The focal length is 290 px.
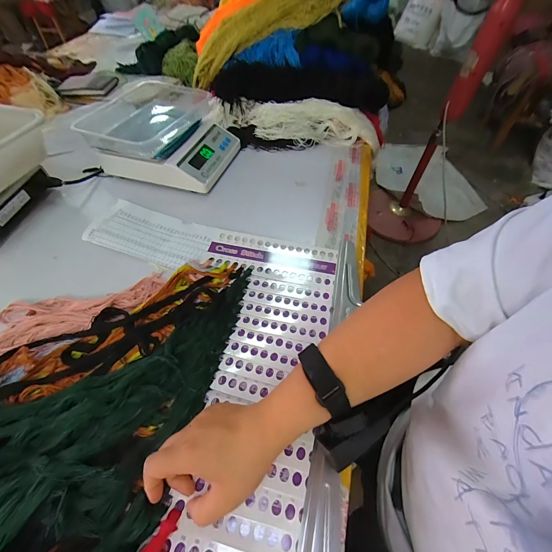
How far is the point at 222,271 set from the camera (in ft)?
1.500

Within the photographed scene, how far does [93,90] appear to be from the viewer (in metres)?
0.817

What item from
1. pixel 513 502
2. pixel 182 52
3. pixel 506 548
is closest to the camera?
pixel 506 548

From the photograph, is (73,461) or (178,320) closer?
(73,461)

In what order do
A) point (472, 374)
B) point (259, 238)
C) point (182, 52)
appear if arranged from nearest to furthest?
point (472, 374) < point (259, 238) < point (182, 52)

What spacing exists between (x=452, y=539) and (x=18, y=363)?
1.596 feet

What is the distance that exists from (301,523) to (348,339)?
182 millimetres

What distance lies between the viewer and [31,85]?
2.622ft

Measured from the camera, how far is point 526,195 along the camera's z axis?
5.520ft

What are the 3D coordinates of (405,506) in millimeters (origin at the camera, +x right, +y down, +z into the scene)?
(140, 249, 316)

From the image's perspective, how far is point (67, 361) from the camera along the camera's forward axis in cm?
36.6

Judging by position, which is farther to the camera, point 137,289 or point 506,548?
point 137,289

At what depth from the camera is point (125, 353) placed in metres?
0.376

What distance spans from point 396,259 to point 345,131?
80.7 centimetres

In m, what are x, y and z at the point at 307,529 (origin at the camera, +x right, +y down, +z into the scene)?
(0.030, 0.242, 0.279)

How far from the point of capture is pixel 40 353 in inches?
14.71

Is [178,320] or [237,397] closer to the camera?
[237,397]

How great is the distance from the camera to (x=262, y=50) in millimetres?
719

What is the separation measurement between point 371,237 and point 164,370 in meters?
1.259

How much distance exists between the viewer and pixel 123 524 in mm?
266

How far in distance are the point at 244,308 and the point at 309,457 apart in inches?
7.95

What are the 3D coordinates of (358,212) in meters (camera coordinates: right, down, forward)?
(0.160, -0.123, 0.568)

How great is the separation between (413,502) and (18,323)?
0.533 meters
